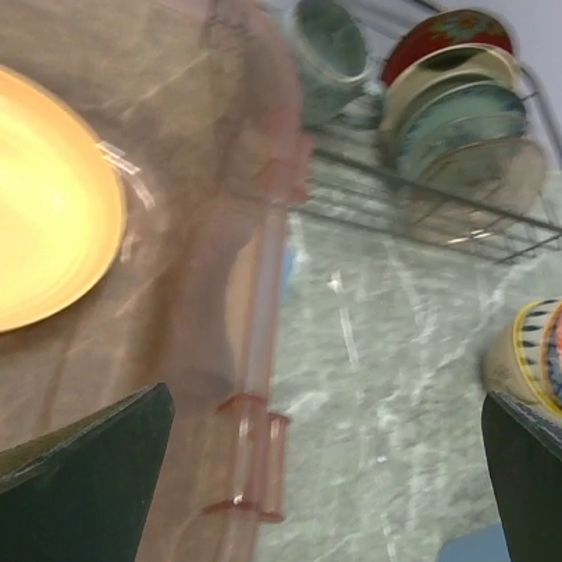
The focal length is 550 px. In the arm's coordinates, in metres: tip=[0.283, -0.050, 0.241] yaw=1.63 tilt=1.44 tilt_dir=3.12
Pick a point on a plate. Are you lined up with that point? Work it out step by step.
Plate: pixel (15, 205)
Spot straight below the gripper: (219, 472)
Gap right in the image ≈ -0.115 m
Gap up in the image ≈ 0.191 m
Image right, in the arm's axes = (cos(yaw), sin(yaw)) = (cos(1.63), sin(1.63)) = (-0.059, 0.998)
Image up, in the arm's axes = (-sin(yaw), cos(yaw)) = (-0.998, -0.059)
Move = gap right × image right + gap up × image up = -0.115 × (-0.059, 0.998) + 0.191 × (-0.998, -0.059) = (-0.184, -0.126) m
Target = tip + move = (0.283, -0.050) + (-0.184, -0.126) = (0.099, -0.176) m
Length of the move = √((-0.184)² + (-0.126)²) = 0.223 m
Lined up (within 0.02 m)? 0.223 ≥ 0.02, so no
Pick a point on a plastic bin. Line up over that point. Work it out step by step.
Plastic bin: pixel (185, 84)
Spot straight below the gripper: (219, 472)
Gap right in the image ≈ -0.033 m
Gap up in the image ≈ 0.388 m
Image right, in the arm's axes = (cos(yaw), sin(yaw)) = (cos(1.63), sin(1.63)) = (-0.059, 0.998)
Image up, in the arm's axes = (-sin(yaw), cos(yaw)) = (-0.998, -0.059)
Move = gap right × image right + gap up × image up = -0.033 × (-0.059, 0.998) + 0.388 × (-0.998, -0.059) = (-0.385, -0.056) m
Target = tip + move = (0.283, -0.050) + (-0.385, -0.056) = (-0.102, -0.106) m
Length of the move = √((-0.385)² + (-0.056)²) = 0.389 m
Lined up already (within 0.02 m)? 0.389 ≥ 0.02, so no
